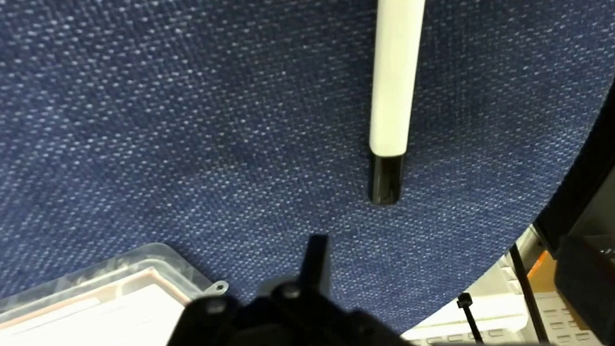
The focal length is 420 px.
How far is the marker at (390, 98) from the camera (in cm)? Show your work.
Actual size ≈ 1.9 cm
Edge pixels: (371, 97), (412, 100)
Size in the image = √((412 - 371)² + (100 - 97)²) = 41 px
Depth = focal length · actual size / size in the image = 420 · 1.9 / 41 = 19.5 cm
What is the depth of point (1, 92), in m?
0.173
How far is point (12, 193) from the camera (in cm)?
20.8
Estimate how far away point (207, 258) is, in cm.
26.7
